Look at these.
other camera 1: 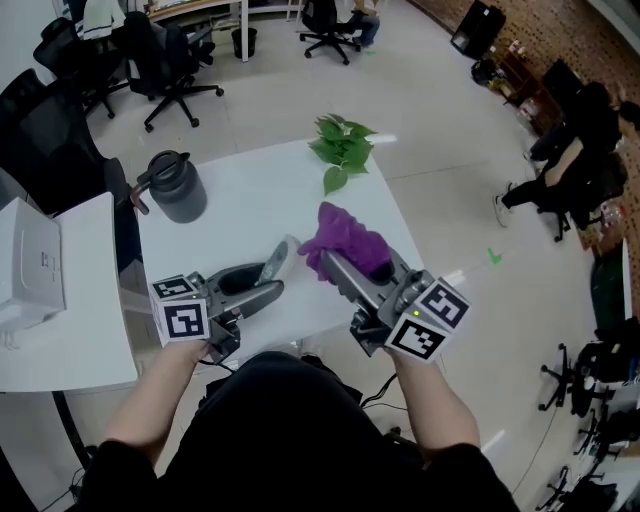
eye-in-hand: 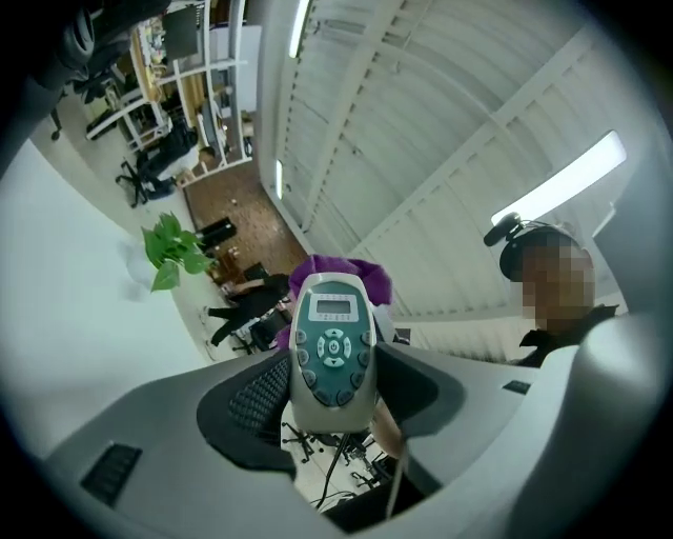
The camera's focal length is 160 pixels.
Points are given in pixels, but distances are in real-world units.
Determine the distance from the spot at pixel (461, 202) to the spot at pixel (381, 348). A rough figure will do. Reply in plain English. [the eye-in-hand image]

Measured point to point, the spot at pixel (461, 202) and the spot at pixel (381, 348) are 6 feet apart.

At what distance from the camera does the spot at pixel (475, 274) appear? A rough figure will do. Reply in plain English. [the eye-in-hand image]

The distance from the camera to the spot at pixel (475, 274) is 5 feet.

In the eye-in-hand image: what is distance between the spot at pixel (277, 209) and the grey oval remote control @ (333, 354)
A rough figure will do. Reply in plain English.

A straight line from the spot at pixel (277, 209) to the grey oval remote control @ (333, 354) would be 17 feet long.

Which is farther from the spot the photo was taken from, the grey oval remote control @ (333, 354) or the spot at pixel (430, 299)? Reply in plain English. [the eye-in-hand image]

Comparing the grey oval remote control @ (333, 354) with the spot at pixel (430, 299), the object at greater depth is the spot at pixel (430, 299).

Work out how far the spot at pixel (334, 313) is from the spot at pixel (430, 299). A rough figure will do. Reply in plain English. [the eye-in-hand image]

The distance of the spot at pixel (334, 313) from the spot at pixel (430, 299) is about 9 feet.

